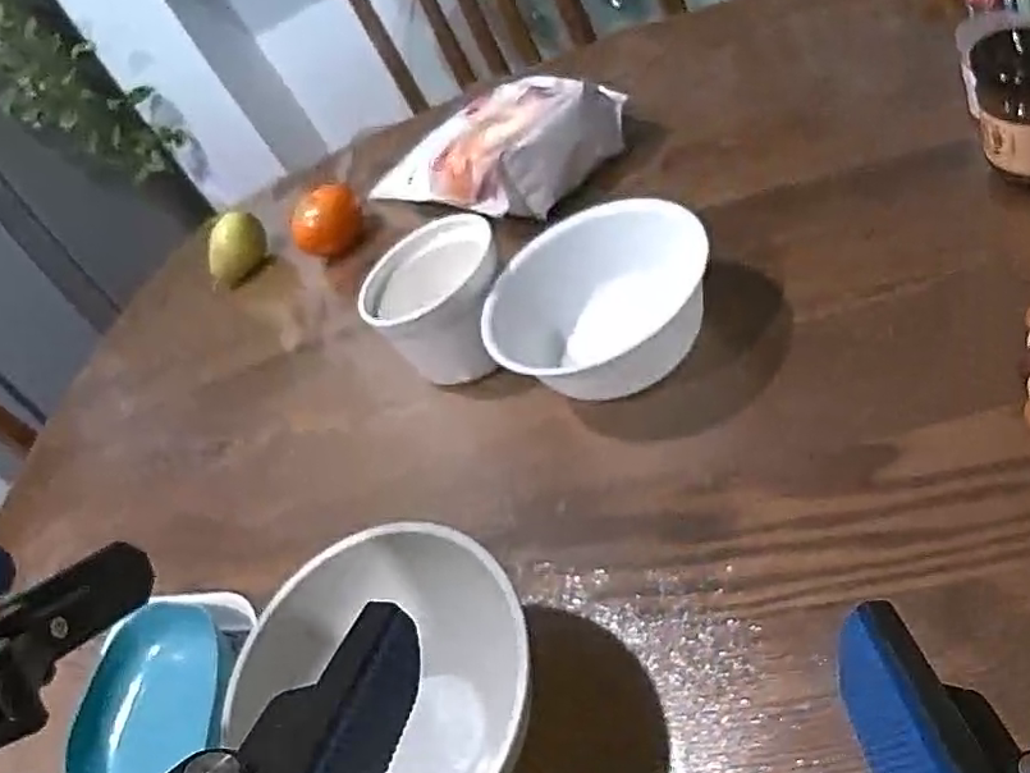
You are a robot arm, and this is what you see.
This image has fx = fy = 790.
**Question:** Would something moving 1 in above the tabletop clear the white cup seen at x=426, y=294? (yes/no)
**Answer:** No

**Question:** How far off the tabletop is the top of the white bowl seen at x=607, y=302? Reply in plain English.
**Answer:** The top of the white bowl seen at x=607, y=302 is 2.0 in above the tabletop.

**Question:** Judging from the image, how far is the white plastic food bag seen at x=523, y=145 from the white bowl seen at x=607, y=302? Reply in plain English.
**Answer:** From the white plastic food bag seen at x=523, y=145 to the white bowl seen at x=607, y=302 it is 5.3 in.

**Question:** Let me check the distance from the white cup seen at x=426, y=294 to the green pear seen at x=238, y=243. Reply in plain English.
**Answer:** The direct distance between the white cup seen at x=426, y=294 and the green pear seen at x=238, y=243 works out to 12.6 in.

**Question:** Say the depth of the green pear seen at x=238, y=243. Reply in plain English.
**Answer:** From the viewpoint of this photo, the green pear seen at x=238, y=243 is 25.3 in away.

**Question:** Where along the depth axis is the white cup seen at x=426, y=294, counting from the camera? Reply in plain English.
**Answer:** From where the picture was taken, the white cup seen at x=426, y=294 is about 17.6 in away.

